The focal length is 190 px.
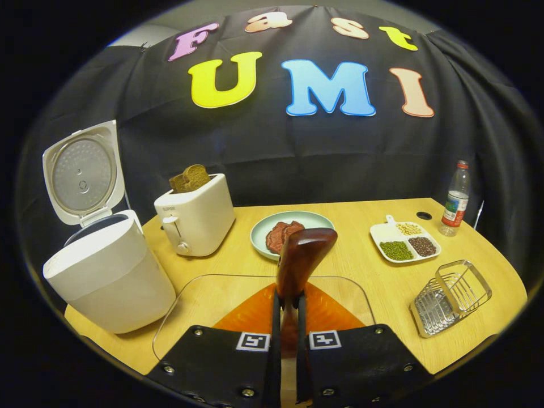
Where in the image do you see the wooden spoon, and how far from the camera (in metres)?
(300, 258), 0.086 metres

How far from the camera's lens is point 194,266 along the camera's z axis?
386 mm

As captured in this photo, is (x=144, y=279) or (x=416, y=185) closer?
(x=144, y=279)

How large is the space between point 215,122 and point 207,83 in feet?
0.714

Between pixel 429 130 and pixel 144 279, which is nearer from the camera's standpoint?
pixel 144 279

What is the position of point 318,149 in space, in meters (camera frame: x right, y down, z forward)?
(0.172, -0.234, 0.640)

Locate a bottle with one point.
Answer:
[453,198]

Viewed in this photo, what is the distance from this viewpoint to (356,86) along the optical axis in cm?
52.4

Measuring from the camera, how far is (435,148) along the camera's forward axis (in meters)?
0.517

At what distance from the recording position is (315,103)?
0.578 meters

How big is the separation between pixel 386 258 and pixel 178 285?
45.1 cm

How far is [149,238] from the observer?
0.519m

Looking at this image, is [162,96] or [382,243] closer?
[382,243]

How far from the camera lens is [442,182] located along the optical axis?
54.4cm

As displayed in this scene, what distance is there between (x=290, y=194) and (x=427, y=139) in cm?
67.6

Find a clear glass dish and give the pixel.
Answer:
[196, 301]

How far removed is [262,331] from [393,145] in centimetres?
79.2

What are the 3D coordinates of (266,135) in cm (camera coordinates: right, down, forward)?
(-2.6, -29.1, 63.7)

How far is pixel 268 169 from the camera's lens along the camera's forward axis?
27.10 inches

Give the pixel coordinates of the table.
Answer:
[353,267]

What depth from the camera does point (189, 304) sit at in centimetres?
27.0
